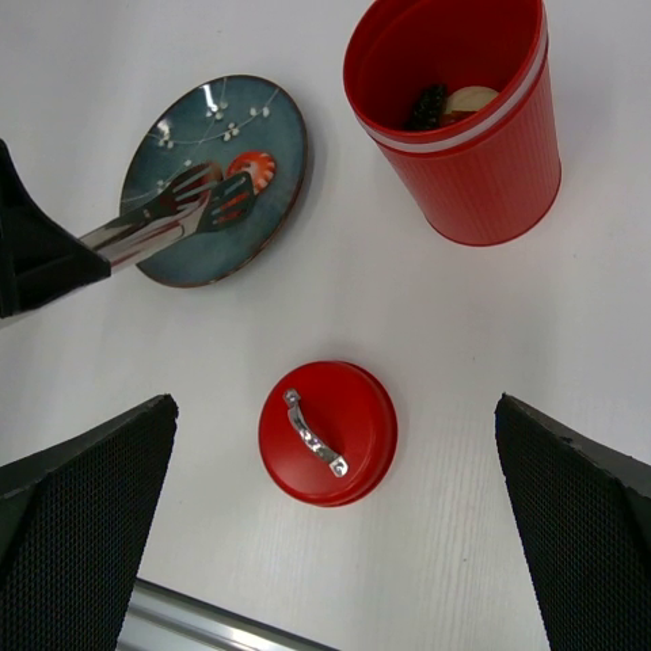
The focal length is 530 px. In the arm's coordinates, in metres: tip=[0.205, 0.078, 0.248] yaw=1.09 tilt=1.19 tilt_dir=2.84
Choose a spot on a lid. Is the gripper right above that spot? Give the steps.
Lid: at (327, 431)
Spot straight below the gripper: (479, 449)
Error right in the picture ≈ -0.104 m
Error up in the picture ≈ 0.013 m
Picture right, in the arm's axes = (cos(yaw), sin(yaw)) = (cos(1.09), sin(1.09)) = (0.462, 0.887)
Picture up, in the arm's axes = (-sin(yaw), cos(yaw)) = (-0.887, 0.462)
Move = error right × picture right + error up × picture up = -0.104 × (0.462, 0.887) + 0.013 × (-0.887, 0.462) = (-0.060, -0.086) m
New position = tip + move = (0.205, 0.078) + (-0.060, -0.086) = (0.145, -0.008) m
Distance to move = √((-0.060)² + (-0.086)²) = 0.105 m
Lined up (within 0.02 m)? 0.105 ≥ 0.02, so no
